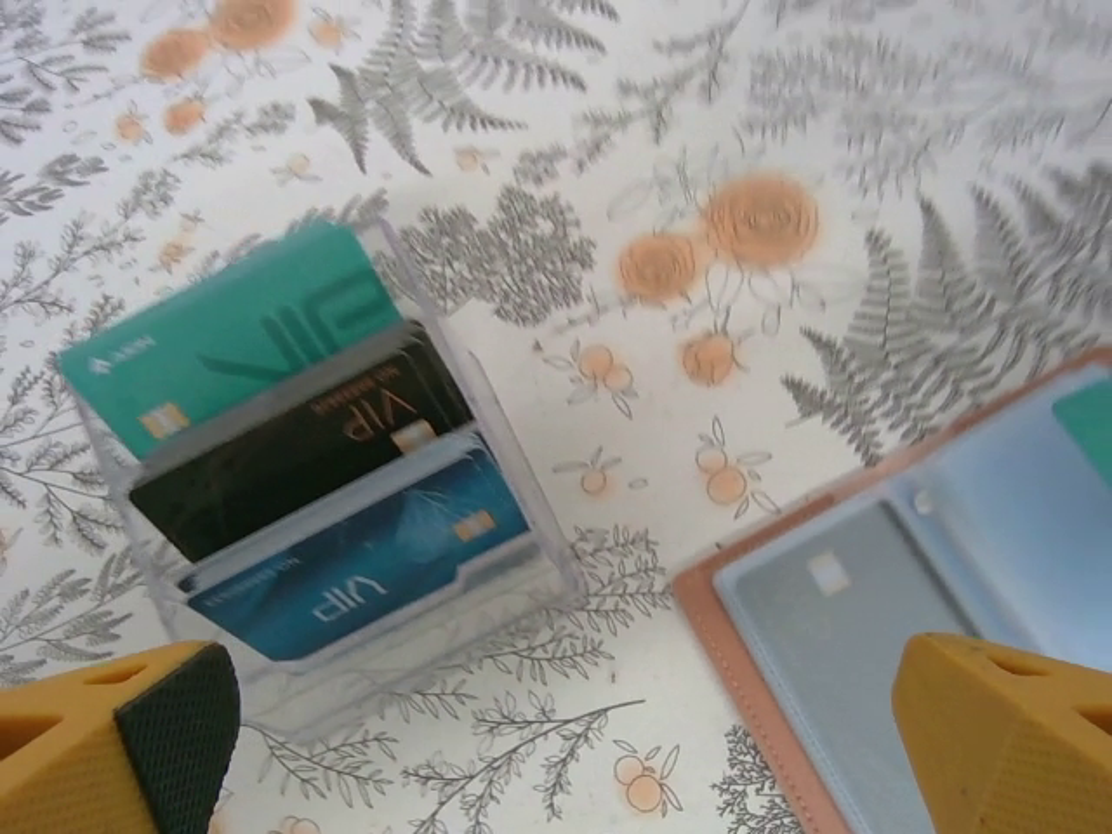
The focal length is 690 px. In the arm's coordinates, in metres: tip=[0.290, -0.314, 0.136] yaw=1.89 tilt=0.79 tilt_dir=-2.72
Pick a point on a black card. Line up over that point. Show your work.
Black card: at (395, 400)
Going straight down, the gripper lands at: (610, 666)
Error right in the picture ≈ -0.054 m
Error up in the picture ≈ 0.070 m
Picture right, in the arm's axes = (cos(yaw), sin(yaw)) = (cos(1.89), sin(1.89)) = (-0.314, 0.949)
Picture up, in the arm's axes = (-sin(yaw), cos(yaw)) = (-0.949, -0.314)
Move = error right × picture right + error up × picture up = -0.054 × (-0.314, 0.949) + 0.070 × (-0.949, -0.314) = (-0.049, -0.073) m
Target = tip + move = (0.290, -0.314) + (-0.049, -0.073) = (0.241, -0.387) m
Length of the move = √((-0.049)² + (-0.073)²) = 0.088 m
Lined up before the move (within 0.02 m)? 0.088 ≥ 0.02, so no
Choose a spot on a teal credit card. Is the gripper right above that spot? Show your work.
Teal credit card: at (306, 296)
Going straight down, the gripper lands at: (610, 666)
Error right in the picture ≈ -0.078 m
Error up in the picture ≈ 0.099 m
Picture right, in the arm's axes = (cos(yaw), sin(yaw)) = (cos(1.89), sin(1.89)) = (-0.314, 0.949)
Picture up, in the arm's axes = (-sin(yaw), cos(yaw)) = (-0.949, -0.314)
Move = error right × picture right + error up × picture up = -0.078 × (-0.314, 0.949) + 0.099 × (-0.949, -0.314) = (-0.069, -0.105) m
Target = tip + move = (0.290, -0.314) + (-0.069, -0.105) = (0.221, -0.419) m
Length of the move = √((-0.069)² + (-0.105)²) = 0.126 m
Lined up (within 0.02 m)? 0.126 ≥ 0.02, so no
